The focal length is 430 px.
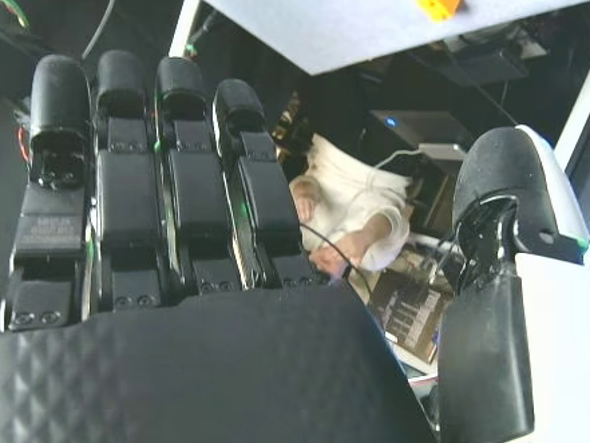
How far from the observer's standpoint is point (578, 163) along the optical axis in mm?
470

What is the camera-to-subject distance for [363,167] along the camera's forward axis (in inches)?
60.00

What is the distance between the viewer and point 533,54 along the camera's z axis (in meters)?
0.724

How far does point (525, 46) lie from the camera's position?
0.702 metres

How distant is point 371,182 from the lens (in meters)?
1.529

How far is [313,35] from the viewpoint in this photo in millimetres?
491

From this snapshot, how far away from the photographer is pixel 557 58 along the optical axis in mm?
744

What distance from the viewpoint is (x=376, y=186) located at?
1.532 metres
